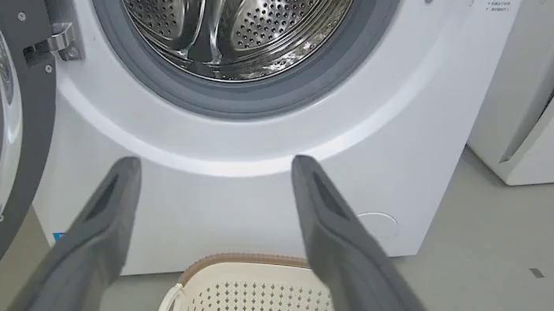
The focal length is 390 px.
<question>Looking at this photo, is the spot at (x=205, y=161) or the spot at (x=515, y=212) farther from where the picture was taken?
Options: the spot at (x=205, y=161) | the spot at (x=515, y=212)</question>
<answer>the spot at (x=515, y=212)</answer>
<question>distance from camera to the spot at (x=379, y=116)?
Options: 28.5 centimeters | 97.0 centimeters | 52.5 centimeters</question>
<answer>52.5 centimeters</answer>
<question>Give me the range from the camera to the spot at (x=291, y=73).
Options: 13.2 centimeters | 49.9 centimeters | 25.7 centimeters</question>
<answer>49.9 centimeters</answer>
